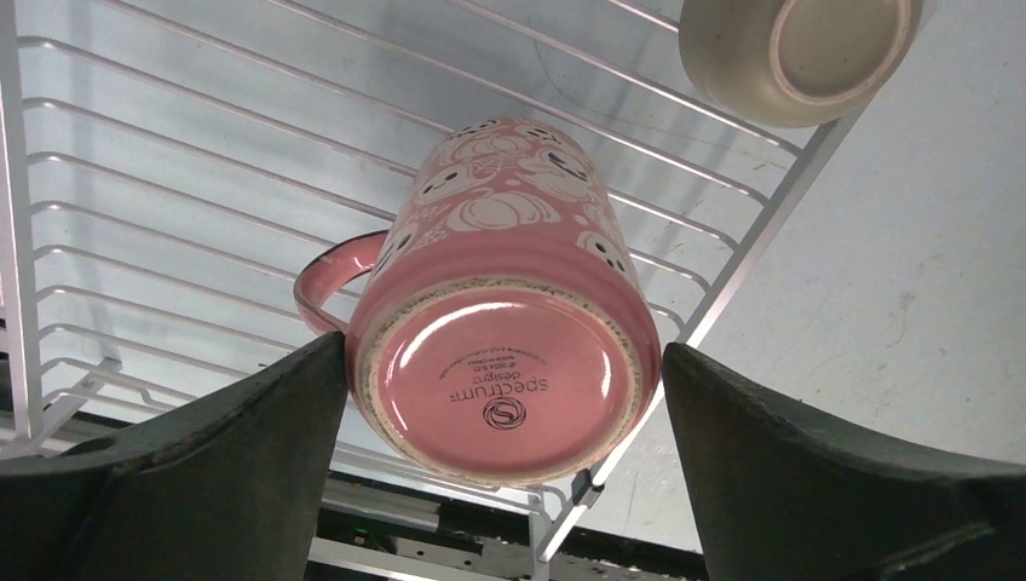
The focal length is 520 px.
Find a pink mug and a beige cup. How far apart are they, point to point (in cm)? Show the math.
Pink mug: pixel (500, 332), depth ≈ 12.6 cm
Beige cup: pixel (793, 61), depth ≈ 15.6 cm
Difference across the image ≈ 11.8 cm
Depth difference = 15.6 − 12.6 = 3.0 cm
Total distance = √(difference across the image² + depth difference²) = √(11.8² + 3.0²) = 12.2 cm
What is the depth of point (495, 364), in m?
0.132
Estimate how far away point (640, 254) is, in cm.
29.6
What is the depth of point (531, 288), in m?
0.120
